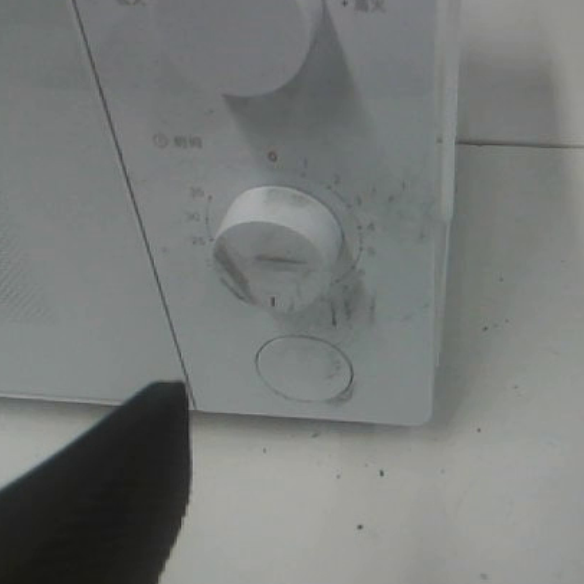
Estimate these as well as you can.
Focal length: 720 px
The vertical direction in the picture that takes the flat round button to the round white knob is up.
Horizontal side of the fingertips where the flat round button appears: left
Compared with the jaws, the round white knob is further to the left in the image.
